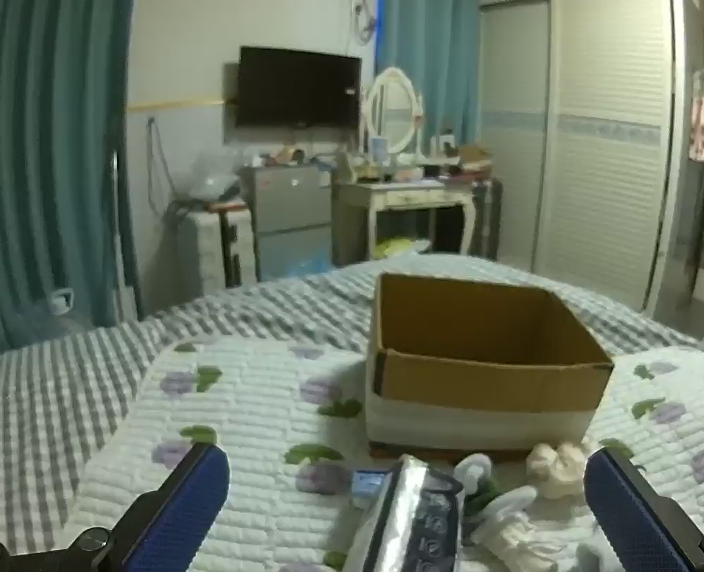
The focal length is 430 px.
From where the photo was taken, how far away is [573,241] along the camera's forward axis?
2346mm

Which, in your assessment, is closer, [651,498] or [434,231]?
[651,498]

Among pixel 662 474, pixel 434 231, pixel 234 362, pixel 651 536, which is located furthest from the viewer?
pixel 434 231

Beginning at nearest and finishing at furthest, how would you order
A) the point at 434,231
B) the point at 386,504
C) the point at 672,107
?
1. the point at 386,504
2. the point at 672,107
3. the point at 434,231

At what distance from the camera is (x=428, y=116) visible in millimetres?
2602

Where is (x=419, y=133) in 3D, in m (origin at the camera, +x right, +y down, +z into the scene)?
(0.402, -0.960, 2.581)

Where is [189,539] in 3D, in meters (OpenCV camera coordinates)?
(-0.039, 0.056, 0.082)

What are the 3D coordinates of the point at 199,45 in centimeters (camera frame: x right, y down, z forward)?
(-78.2, -119.8, 182.8)

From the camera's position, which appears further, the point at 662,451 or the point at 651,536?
the point at 662,451

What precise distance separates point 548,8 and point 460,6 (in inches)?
24.21

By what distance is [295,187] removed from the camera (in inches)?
76.82

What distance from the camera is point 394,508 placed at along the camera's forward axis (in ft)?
0.70

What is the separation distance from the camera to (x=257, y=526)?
0.29 m

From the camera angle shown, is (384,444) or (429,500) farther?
(384,444)

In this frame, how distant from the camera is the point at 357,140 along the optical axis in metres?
2.40

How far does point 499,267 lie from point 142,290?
1.78 metres

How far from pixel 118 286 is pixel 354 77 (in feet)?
5.45

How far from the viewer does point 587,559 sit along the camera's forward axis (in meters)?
0.24

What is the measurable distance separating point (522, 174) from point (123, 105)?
234.6cm

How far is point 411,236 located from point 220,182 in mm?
1315

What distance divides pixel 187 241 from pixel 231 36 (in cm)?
107.6

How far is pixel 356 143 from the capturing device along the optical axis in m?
2.40

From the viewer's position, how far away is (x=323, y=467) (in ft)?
1.15
